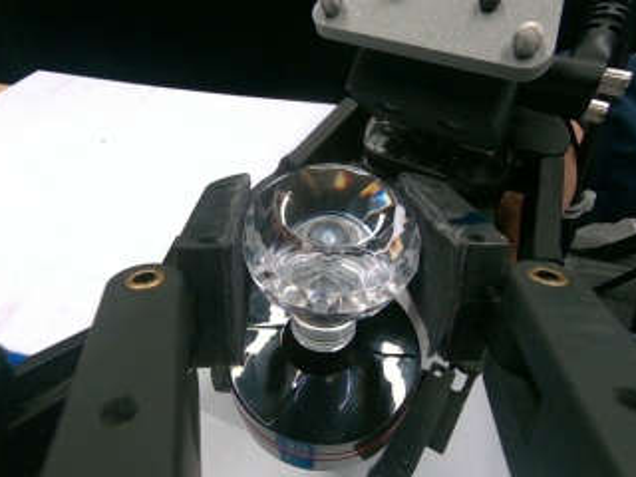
Estimate how far from the lens the spot at column 623, row 124 is. Give it in centimeters.
=> Around 24.5 cm
The spot at column 368, row 100: more than 19 cm from the lens or not?
=> No
how far the spot at column 623, row 124 from the spot at column 368, row 100
Give it in centimeters.
=> Around 19.9 cm
What's the distance from my viewpoint to the spot at column 305, row 161, in centimeters?
=> Around 15.1 cm
Report the point-to-point distance between the spot at column 326, row 171 and the spot at column 344, row 271. Give it in centimeters.
=> Around 2.7 cm
